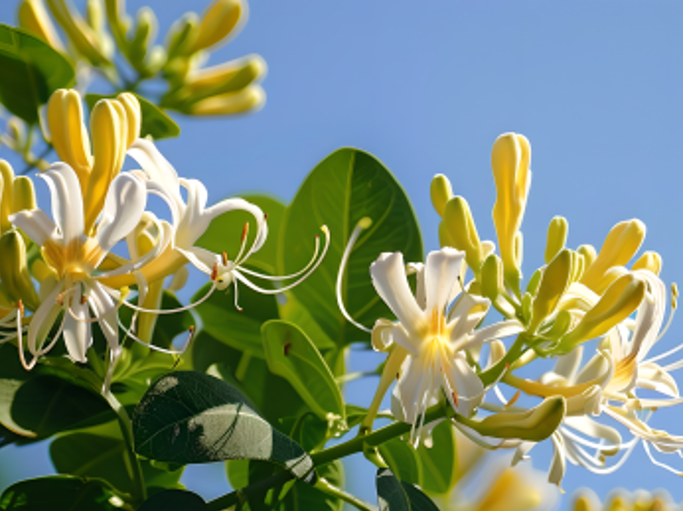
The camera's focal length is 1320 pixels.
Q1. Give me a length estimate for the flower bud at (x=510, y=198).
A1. around 27 millimeters

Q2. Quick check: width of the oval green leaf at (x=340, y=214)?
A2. around 28 millimeters

